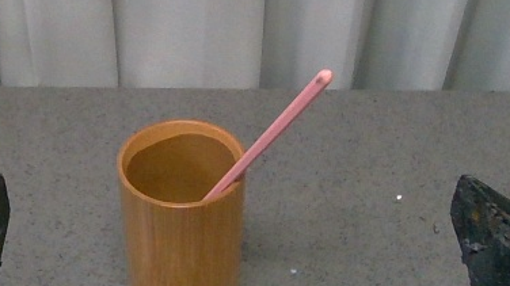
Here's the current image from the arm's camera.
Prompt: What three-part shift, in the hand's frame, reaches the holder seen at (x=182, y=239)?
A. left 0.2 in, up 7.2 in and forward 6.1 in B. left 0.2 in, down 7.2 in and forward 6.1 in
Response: B.

